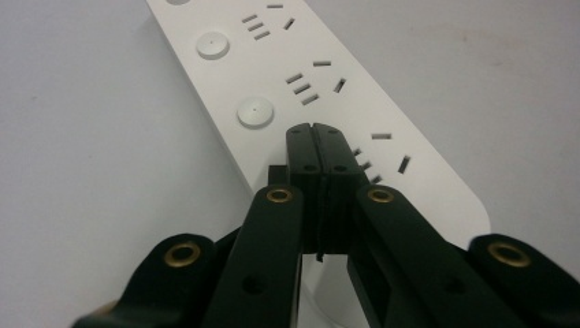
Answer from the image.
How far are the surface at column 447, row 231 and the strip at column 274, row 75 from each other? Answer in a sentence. The straight-line distance between the surface at column 447, row 231 and the strip at column 274, row 75 is 0.09 m.
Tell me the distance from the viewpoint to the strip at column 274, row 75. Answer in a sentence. The distance from the camera to the strip at column 274, row 75 is 0.13 m.
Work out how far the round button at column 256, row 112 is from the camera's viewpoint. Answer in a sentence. The camera is separated from the round button at column 256, row 112 by 0.12 m.
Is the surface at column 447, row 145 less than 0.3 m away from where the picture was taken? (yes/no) Yes.
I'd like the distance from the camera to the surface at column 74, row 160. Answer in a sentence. In camera coordinates, the surface at column 74, row 160 has a depth of 0.15 m.
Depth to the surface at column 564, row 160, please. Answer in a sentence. The distance from the camera to the surface at column 564, row 160 is 0.14 m.
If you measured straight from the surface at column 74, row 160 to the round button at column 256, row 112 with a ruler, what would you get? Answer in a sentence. The 3D distance between the surface at column 74, row 160 and the round button at column 256, row 112 comes to 0.10 m.
